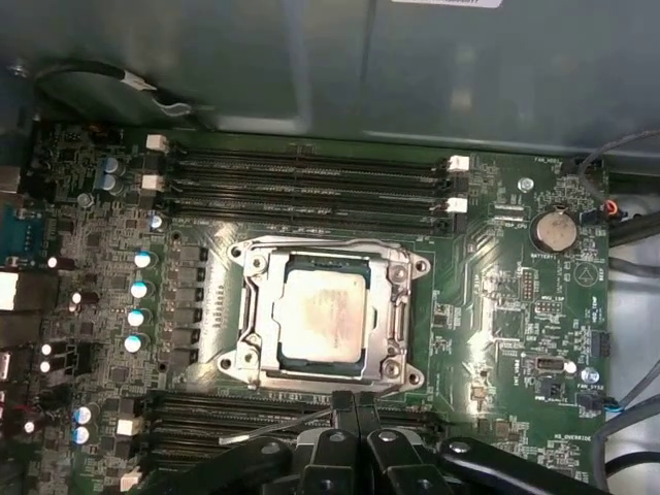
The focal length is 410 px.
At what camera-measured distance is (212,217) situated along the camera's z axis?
209 millimetres

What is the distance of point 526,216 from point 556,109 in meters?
0.06

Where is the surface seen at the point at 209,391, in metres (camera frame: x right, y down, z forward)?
(-0.058, 0.069, 0.202)

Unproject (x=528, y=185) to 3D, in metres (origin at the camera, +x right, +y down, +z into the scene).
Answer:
(0.103, -0.034, 0.209)

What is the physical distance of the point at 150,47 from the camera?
15.1 cm

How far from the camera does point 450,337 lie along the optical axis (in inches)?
8.04

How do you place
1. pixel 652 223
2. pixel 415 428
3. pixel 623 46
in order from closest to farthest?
pixel 623 46
pixel 415 428
pixel 652 223

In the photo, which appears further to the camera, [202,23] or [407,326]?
[407,326]

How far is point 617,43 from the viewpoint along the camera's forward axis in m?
0.12

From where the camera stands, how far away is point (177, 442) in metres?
0.20

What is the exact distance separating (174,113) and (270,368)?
0.13 metres

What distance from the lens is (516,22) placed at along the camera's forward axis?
0.12 meters

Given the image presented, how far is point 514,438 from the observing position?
199 millimetres

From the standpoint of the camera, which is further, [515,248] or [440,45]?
[515,248]

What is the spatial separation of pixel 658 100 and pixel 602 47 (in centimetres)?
5.1

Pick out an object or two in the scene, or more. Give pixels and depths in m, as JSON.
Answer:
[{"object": "thin lever", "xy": [276, 425], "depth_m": 0.193}, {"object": "cpu cover", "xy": [260, 310], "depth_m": 0.200}]

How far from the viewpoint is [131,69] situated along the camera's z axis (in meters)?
0.17

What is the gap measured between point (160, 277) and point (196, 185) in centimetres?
5.1
